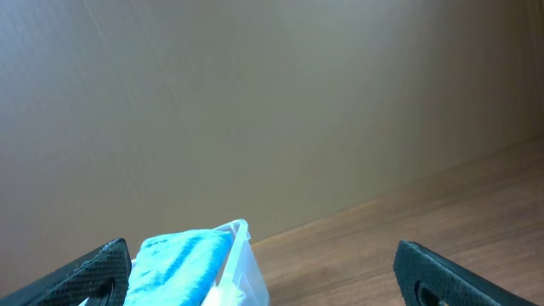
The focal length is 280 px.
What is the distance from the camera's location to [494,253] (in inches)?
13.89

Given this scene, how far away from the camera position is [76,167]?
25.32 inches

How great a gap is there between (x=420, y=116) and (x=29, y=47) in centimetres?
83.2

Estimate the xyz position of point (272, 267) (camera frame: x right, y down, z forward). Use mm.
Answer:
(6, 226, 539)

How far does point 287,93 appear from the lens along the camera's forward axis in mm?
572

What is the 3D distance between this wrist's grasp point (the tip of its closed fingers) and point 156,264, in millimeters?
390

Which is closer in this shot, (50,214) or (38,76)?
(38,76)

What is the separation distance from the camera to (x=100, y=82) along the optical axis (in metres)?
0.586

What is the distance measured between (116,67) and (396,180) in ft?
2.132

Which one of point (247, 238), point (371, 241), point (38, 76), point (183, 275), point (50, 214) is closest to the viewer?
point (183, 275)

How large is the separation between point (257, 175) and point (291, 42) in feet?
0.956

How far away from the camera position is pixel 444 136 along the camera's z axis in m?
0.578

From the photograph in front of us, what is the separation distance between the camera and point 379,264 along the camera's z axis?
42.1 cm

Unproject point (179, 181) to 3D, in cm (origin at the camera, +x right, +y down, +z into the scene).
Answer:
(-20.8, 6.8, 63.8)

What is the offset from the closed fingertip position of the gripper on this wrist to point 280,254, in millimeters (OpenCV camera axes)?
(24, 177, 475)

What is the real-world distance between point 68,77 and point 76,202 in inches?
11.73

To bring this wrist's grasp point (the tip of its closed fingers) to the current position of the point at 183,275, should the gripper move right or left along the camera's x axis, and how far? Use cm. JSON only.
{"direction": "left", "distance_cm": 11.6}

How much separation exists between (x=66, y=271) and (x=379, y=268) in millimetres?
435

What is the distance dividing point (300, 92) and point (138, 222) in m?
0.498

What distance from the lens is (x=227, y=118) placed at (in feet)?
1.946

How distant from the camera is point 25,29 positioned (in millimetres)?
566

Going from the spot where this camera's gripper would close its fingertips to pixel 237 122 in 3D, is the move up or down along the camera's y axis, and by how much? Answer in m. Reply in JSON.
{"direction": "up", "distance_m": 0.098}

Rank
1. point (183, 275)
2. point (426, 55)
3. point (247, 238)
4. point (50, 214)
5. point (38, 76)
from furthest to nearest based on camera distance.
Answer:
point (50, 214)
point (38, 76)
point (426, 55)
point (247, 238)
point (183, 275)

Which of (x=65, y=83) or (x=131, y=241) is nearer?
(x=65, y=83)

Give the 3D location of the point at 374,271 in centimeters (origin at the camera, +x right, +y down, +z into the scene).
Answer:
(15.8, 18.0, 41.3)

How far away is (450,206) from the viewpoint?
0.481 metres
